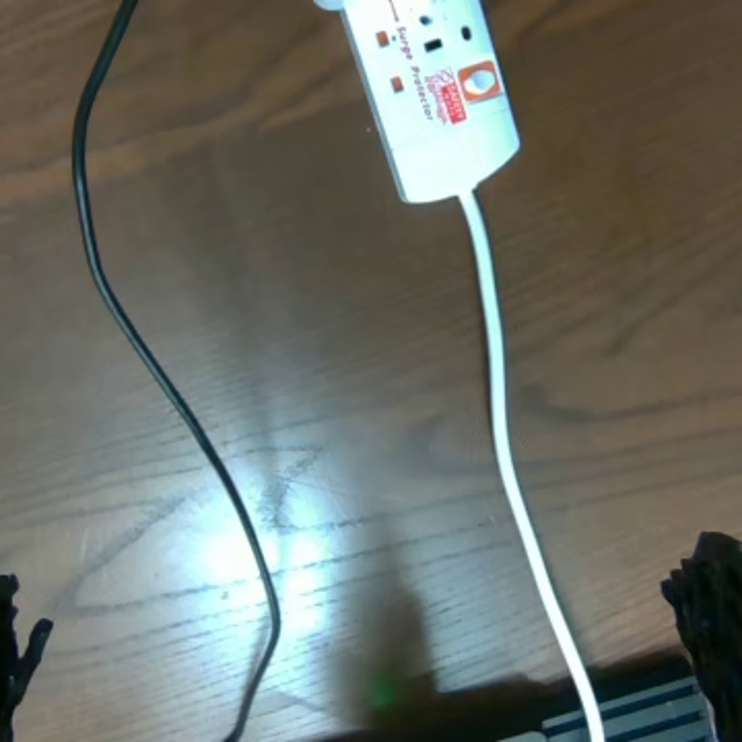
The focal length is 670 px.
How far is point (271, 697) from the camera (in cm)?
43.0
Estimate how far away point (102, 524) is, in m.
0.400
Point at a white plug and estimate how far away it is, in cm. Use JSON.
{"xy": [423, 48], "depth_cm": 32.5}
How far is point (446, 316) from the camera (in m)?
0.379
